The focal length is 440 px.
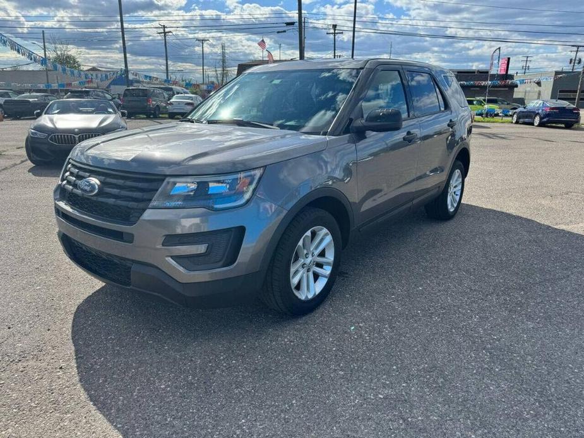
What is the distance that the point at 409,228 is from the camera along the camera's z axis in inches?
211

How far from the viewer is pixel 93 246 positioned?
282cm

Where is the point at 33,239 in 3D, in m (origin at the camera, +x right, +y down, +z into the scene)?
(-2.83, 0.22, 4.80)

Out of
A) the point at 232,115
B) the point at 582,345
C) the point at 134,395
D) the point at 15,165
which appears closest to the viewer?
the point at 134,395

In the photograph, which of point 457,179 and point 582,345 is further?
point 457,179

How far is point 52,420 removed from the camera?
7.25ft

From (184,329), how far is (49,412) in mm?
959

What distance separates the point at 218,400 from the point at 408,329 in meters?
1.41

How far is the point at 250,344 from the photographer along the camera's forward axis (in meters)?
2.88

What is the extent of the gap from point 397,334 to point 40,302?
2.70 m

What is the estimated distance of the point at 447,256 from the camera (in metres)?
4.44

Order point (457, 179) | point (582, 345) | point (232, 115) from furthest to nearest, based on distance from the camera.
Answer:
point (457, 179) > point (232, 115) > point (582, 345)

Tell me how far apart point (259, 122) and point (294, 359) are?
1915 mm

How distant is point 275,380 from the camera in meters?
2.53

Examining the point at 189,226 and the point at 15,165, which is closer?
the point at 189,226

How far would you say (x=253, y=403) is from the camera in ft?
7.68

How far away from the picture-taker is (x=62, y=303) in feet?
11.1

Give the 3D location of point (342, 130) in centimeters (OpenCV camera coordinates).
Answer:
(39, -67, 335)

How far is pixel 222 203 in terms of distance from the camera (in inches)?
101

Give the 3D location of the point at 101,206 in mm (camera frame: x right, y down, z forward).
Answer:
(-1197, -82, 2760)

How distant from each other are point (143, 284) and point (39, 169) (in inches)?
309

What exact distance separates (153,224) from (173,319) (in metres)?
0.95

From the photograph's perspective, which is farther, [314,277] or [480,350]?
[314,277]
